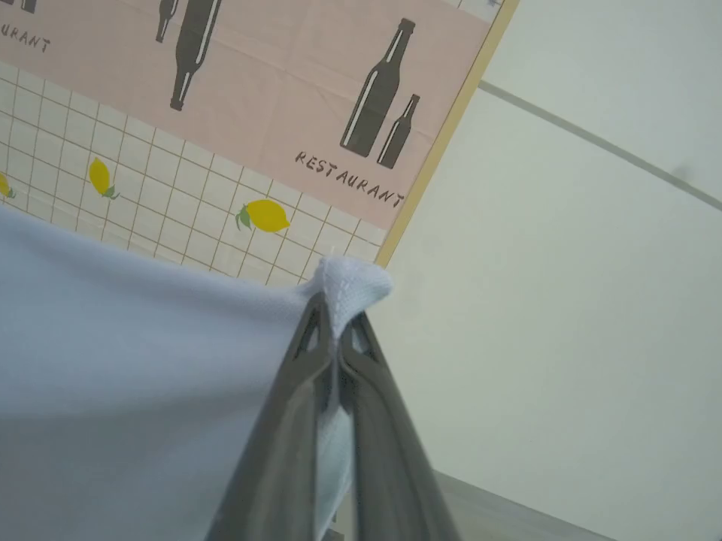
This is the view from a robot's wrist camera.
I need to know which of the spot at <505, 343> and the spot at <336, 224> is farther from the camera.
the spot at <505, 343>
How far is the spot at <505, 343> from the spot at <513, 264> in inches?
about 6.8 inches
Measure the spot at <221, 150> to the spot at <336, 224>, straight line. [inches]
about 8.3 inches
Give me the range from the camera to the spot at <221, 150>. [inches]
about 21.7 inches
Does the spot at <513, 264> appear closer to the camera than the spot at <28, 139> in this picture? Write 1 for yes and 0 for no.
0
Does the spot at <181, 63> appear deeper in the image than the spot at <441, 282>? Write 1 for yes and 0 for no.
0
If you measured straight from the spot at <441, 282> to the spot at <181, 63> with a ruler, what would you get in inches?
about 23.6 inches
